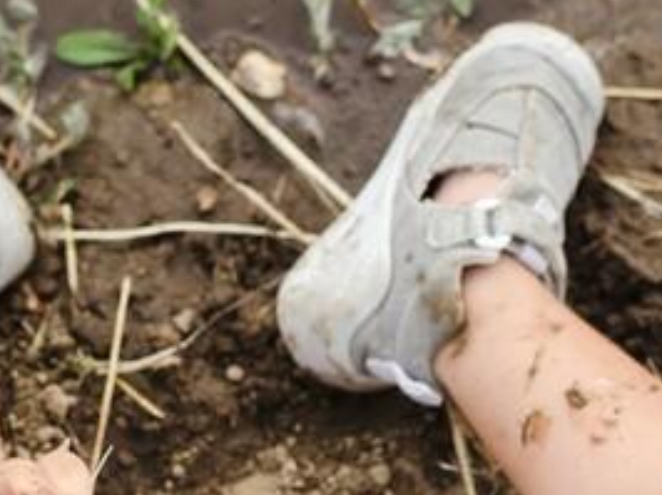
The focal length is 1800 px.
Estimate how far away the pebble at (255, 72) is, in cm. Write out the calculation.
Edge pixels: (235, 61), (286, 89)
Actual size ≈ 7.4 cm
Size in the image = √((286 - 235)² + (89 - 61)²) = 58 px
Depth = focal length × actual size / size in the image = 1800 × 7.4 / 58 = 229.7 cm
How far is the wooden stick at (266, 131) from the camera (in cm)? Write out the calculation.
Edge pixels: (175, 41), (345, 205)
Actual size ≈ 29.8 cm
Size in the image = √((345 - 175)² + (205 - 41)²) = 236 px
Depth = focal length × actual size / size in the image = 1800 × 29.8 / 236 = 227.3 cm
